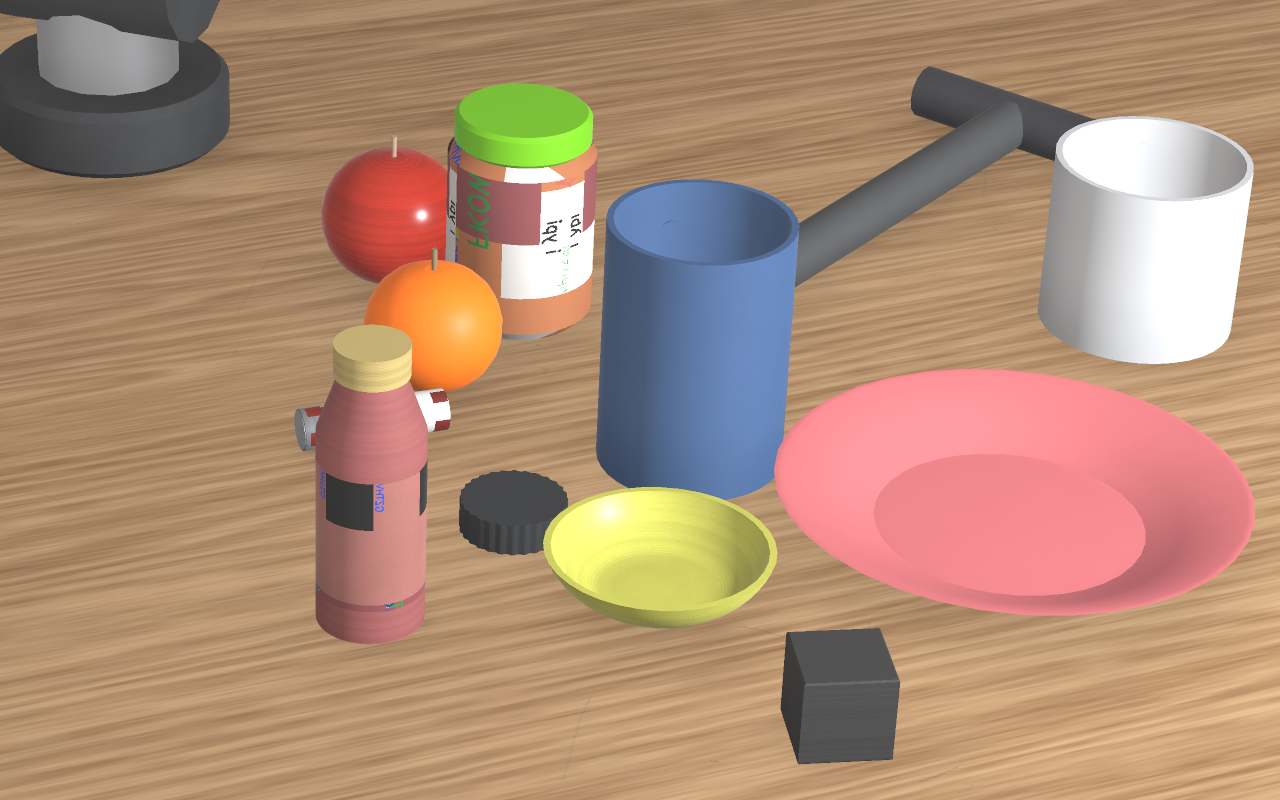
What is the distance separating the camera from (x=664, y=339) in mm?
1440

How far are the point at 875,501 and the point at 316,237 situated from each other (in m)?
0.34

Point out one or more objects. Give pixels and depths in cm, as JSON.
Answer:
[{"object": "mug", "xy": [1144, 247], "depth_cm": 157.2}, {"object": "cap", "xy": [509, 511], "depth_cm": 143.5}]

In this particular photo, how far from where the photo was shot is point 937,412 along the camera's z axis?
5.002 feet

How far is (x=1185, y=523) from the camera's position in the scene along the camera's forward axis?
57.40 inches

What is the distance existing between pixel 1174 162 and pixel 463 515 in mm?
414

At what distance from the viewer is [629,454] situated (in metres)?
1.48

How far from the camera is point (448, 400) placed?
1542 millimetres

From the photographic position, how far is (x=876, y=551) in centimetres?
143.2

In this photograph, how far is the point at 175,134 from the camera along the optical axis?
1.72m

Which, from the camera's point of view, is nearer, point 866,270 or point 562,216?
point 562,216

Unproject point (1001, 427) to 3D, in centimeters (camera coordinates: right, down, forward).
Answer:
(15.7, 1.2, 152.4)

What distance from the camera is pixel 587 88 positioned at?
1.84 m

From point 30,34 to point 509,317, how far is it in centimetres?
42.1

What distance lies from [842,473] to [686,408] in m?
0.08

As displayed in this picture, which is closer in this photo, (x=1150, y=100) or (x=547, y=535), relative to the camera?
(x=547, y=535)

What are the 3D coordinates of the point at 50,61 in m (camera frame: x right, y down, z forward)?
(-0.290, -0.167, 1.724)

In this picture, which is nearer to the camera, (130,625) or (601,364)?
(130,625)
